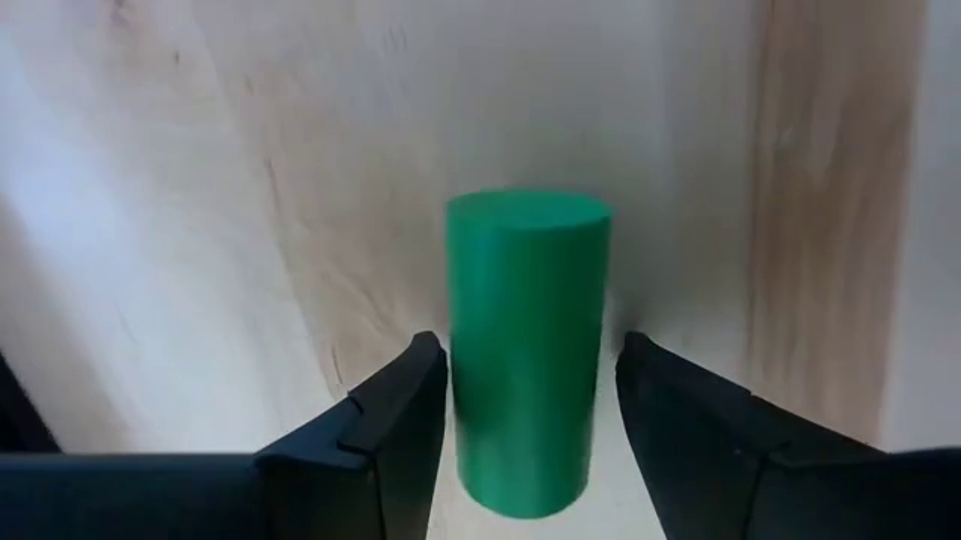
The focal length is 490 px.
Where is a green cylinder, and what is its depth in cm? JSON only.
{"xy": [529, 234], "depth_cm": 7.8}
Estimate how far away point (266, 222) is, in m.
0.108
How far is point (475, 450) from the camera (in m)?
0.096
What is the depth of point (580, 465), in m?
0.098
